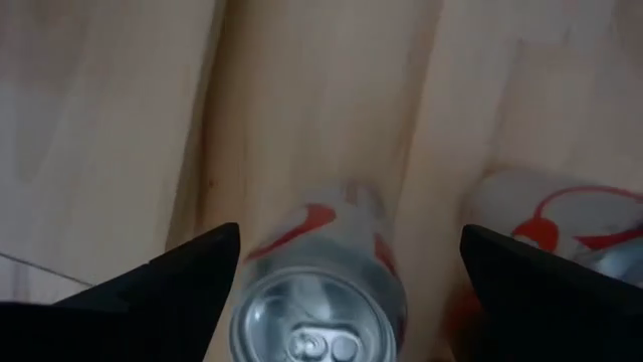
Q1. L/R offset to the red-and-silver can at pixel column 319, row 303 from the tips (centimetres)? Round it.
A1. Left: 1 cm.

